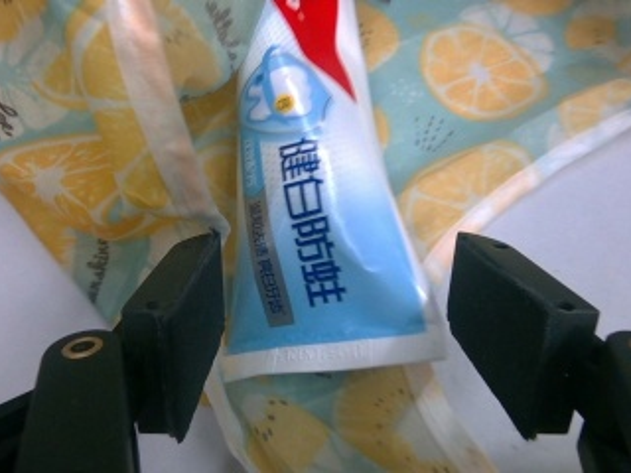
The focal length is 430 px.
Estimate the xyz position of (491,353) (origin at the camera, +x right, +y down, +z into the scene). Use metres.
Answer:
(0.033, 0.022, 0.081)

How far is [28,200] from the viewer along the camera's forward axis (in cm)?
12.6

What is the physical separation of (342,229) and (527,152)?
0.096 meters

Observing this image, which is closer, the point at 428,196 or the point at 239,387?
the point at 239,387

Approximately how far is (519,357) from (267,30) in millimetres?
93

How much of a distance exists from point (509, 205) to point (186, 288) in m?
0.115

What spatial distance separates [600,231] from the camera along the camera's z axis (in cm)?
14.3

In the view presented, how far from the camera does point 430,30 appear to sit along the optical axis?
17.7 cm

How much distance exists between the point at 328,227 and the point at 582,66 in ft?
0.484

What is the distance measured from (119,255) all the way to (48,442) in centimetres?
8.1

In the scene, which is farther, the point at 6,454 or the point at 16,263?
the point at 16,263

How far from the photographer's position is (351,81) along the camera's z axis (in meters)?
0.109

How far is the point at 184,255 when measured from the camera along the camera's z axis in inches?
3.21

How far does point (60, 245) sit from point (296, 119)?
0.268 ft

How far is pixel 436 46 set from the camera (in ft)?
0.570

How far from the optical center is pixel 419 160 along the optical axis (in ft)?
0.489

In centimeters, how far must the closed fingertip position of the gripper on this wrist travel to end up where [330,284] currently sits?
1.3

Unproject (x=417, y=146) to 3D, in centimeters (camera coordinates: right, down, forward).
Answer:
(3.6, -3.2, 15.2)

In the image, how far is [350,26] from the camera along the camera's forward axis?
0.401ft

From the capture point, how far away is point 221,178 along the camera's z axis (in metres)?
0.131

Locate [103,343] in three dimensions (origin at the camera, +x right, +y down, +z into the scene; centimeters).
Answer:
(-3.1, 1.6, 6.1)

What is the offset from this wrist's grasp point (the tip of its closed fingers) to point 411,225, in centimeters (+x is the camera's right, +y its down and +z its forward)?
(2.5, -1.1, 2.4)

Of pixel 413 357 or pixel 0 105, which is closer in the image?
pixel 413 357

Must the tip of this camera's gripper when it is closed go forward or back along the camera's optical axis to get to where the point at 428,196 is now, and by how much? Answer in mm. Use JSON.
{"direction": "forward", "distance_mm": 30}

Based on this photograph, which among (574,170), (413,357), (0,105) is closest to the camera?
(413,357)

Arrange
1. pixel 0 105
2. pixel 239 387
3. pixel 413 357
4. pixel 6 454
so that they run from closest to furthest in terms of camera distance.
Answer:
1. pixel 6 454
2. pixel 413 357
3. pixel 239 387
4. pixel 0 105

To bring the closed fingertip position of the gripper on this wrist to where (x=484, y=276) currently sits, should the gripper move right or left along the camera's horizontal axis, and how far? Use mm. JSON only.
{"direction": "right", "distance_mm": 27}
